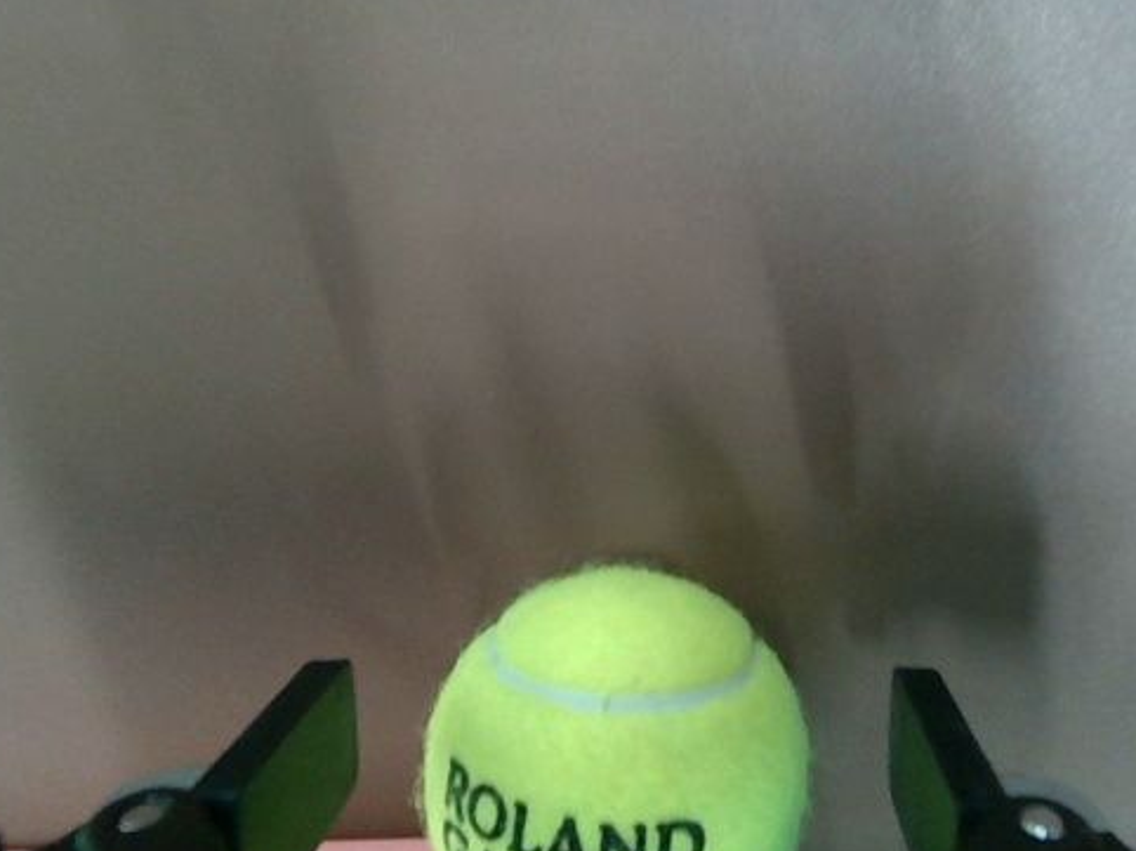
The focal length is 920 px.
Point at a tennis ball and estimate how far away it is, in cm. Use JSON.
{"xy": [621, 753], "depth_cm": 13.5}
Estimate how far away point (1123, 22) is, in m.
0.148
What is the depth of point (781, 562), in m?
0.181
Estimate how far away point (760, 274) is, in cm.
17.0
